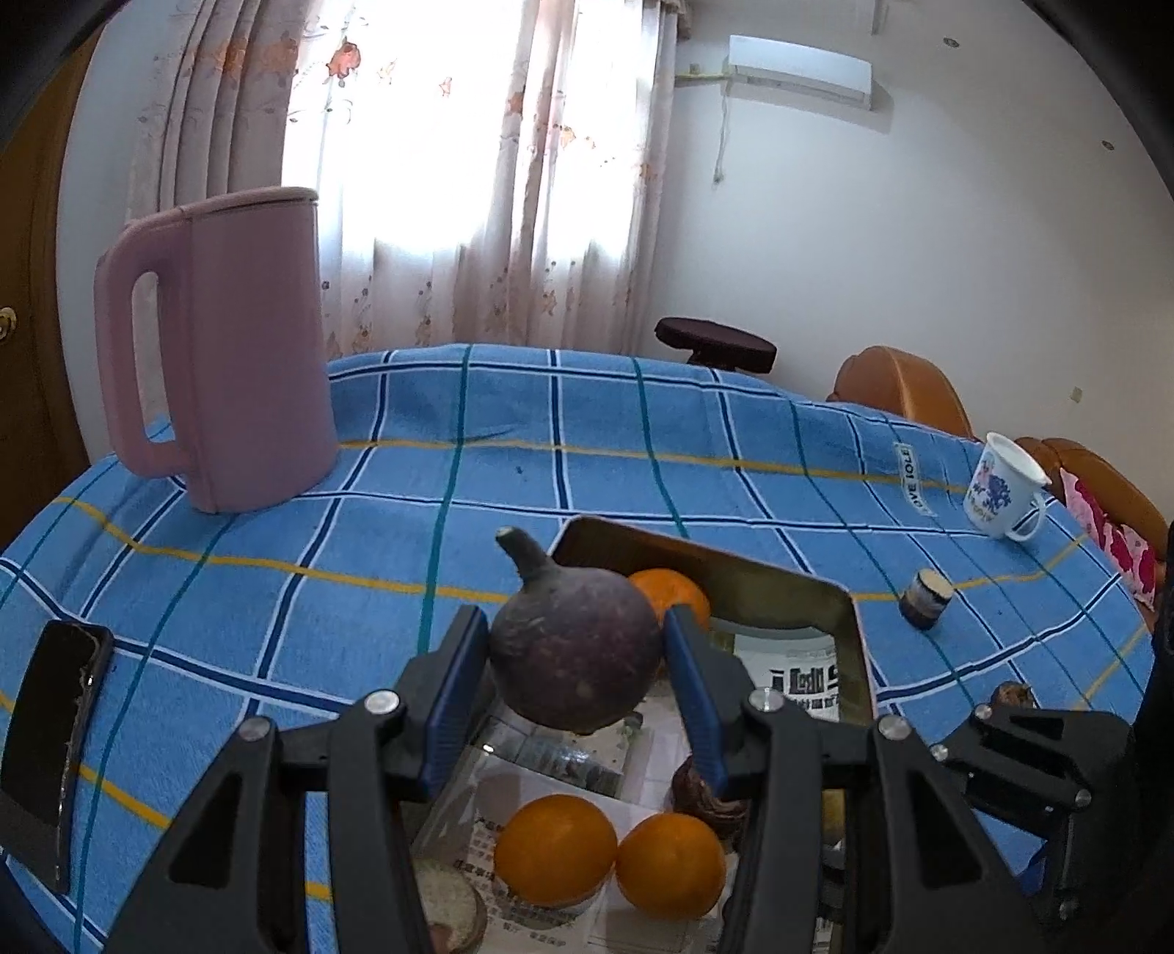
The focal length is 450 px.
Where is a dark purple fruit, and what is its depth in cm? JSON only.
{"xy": [577, 637], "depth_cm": 10.4}
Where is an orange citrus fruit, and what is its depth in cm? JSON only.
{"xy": [670, 862], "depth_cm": 9.8}
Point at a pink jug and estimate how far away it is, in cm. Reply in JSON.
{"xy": [234, 263], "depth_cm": 17.9}
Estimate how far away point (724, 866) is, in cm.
10.3
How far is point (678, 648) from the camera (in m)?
0.100
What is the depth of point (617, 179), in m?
1.688
